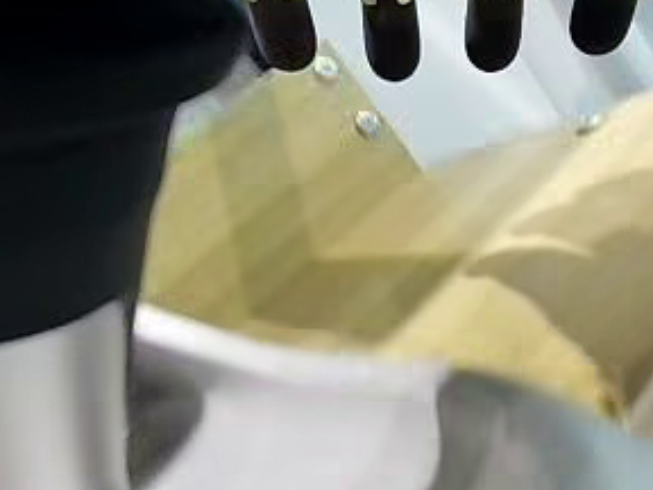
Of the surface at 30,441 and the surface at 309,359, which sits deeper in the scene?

The surface at 309,359.

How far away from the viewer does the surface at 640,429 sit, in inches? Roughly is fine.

5 inches.

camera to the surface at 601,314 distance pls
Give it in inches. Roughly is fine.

6 inches.

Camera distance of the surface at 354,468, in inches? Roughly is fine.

5 inches.

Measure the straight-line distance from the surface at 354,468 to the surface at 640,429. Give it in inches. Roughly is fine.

2 inches.

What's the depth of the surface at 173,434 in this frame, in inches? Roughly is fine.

5 inches.

